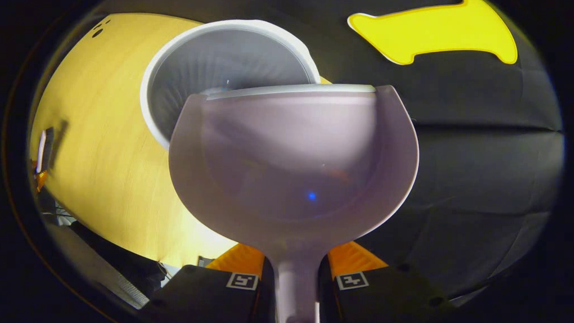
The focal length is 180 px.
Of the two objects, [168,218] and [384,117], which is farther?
[168,218]

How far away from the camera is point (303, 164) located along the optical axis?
0.163 metres

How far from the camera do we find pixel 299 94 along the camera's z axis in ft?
0.505

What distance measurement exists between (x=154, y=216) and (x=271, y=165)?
1.251ft

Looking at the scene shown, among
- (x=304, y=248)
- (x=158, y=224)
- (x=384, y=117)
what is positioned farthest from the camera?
(x=158, y=224)

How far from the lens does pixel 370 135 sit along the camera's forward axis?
155 mm

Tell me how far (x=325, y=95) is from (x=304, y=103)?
21 millimetres

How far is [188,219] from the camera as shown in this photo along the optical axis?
0.369 meters

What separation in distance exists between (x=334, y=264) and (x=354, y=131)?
0.128 m

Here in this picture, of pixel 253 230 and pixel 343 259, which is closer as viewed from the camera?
pixel 343 259

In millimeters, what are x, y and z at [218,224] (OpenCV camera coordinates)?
(-50, 52, 118)

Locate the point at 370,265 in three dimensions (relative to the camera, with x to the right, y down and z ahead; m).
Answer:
(0.047, 0.070, 0.080)

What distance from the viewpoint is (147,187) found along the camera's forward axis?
32.8 centimetres

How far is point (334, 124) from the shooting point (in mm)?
158

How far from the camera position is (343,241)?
10.6 centimetres

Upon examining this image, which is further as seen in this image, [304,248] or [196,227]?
[196,227]

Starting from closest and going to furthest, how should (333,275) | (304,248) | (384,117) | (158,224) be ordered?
(333,275)
(304,248)
(384,117)
(158,224)

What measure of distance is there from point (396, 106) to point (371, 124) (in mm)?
33

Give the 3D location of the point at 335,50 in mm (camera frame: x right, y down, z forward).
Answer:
(96, -251, 287)

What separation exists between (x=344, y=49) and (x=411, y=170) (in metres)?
0.311

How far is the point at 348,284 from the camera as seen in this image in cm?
6.1

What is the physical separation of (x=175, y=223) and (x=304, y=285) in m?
0.402

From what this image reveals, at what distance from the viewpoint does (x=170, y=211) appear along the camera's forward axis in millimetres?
349
